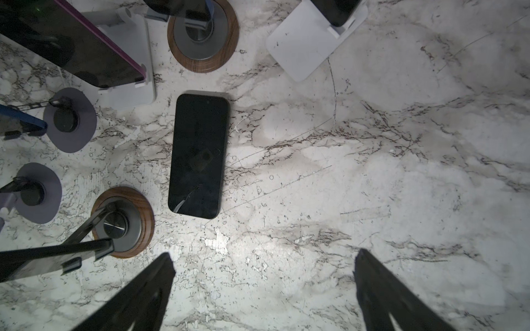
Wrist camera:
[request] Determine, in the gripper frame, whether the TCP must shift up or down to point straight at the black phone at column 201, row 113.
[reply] up
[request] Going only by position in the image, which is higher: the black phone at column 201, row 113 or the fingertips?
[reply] The black phone at column 201, row 113
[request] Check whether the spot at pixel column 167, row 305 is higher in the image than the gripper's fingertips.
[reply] No
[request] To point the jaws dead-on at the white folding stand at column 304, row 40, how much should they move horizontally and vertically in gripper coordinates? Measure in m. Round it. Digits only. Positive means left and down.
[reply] (-0.06, -0.11)
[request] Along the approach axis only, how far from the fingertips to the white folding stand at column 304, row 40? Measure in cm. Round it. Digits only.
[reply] 19
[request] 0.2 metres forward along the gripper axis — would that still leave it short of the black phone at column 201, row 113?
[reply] No
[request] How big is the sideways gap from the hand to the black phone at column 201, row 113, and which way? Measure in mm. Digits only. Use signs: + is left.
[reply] +68
